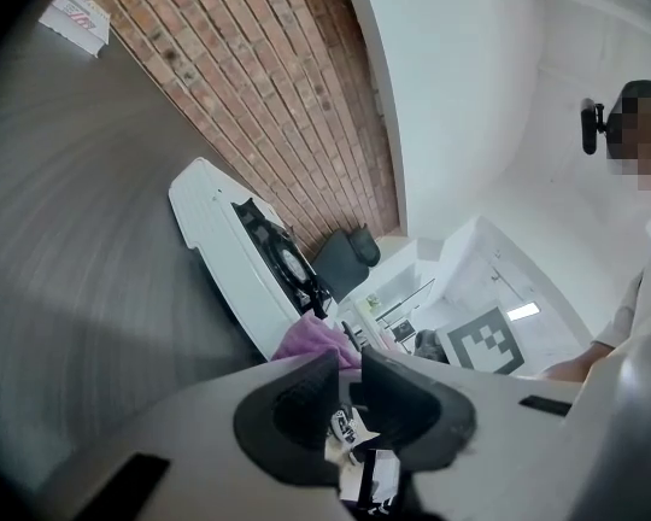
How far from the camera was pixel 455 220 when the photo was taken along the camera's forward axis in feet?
4.140

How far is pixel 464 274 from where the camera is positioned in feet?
10.441

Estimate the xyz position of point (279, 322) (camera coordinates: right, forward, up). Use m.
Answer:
(-0.054, 0.204, -0.071)

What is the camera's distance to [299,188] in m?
0.850

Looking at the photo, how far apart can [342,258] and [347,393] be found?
3.404 feet

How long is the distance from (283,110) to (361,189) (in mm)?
601

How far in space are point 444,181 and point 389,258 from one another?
69.5cm

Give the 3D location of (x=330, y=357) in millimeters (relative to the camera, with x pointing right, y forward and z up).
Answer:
(2, 98, -56)

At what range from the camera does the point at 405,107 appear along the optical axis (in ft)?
1.897

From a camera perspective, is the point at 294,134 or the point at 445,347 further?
the point at 294,134

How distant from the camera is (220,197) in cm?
21.9

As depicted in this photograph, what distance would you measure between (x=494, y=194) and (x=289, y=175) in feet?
6.057

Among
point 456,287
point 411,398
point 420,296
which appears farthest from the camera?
point 456,287

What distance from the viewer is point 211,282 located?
235 millimetres

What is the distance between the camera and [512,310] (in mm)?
2357

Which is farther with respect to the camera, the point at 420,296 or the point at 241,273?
the point at 420,296

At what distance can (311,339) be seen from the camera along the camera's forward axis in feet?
0.563
